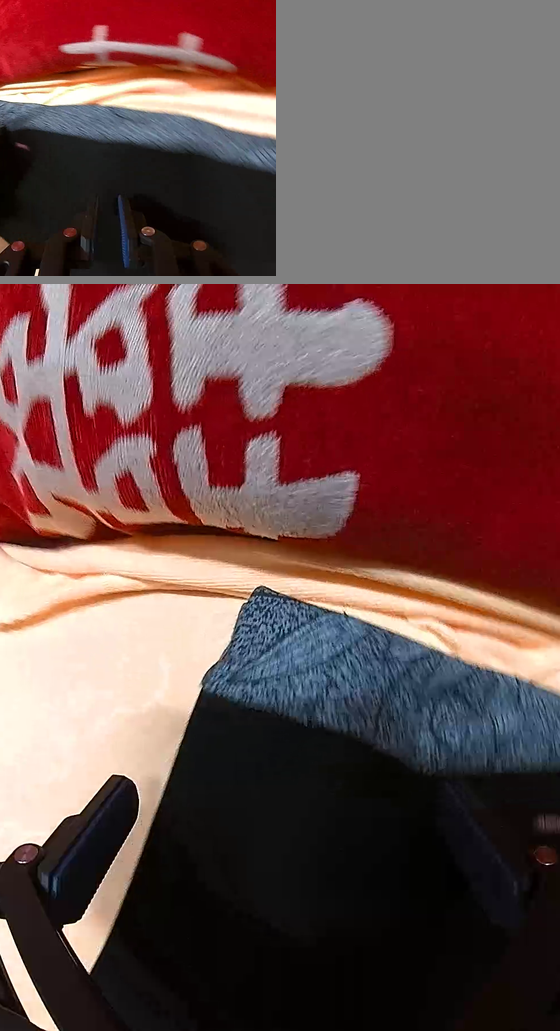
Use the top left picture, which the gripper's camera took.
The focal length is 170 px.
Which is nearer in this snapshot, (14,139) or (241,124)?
(241,124)

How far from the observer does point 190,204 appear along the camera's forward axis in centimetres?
13.2

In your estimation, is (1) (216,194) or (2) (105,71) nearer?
(1) (216,194)

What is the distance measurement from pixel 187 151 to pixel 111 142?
0.071 meters

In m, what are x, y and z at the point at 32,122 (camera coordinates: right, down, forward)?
(-0.128, -0.022, 0.181)

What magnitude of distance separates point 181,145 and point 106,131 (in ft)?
0.234

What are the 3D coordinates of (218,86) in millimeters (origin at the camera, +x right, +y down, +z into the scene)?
(81, -51, 150)

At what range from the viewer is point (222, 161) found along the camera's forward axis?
0.455ft

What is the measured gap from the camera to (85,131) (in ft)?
0.544

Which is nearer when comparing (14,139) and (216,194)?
(216,194)

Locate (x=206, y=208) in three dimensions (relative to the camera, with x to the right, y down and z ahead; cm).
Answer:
(6.1, 5.7, 12.9)

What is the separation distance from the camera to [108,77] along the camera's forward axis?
0.173 m

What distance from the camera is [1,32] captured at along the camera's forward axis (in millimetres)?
124

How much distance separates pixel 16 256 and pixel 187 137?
151mm

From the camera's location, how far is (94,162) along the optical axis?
155 mm

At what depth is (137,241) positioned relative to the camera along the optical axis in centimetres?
7.6

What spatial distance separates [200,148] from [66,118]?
13.9 centimetres

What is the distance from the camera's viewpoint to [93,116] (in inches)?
6.66

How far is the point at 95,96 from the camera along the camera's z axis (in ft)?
0.577

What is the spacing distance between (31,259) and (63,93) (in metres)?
0.178

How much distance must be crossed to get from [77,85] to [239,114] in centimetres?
17.5
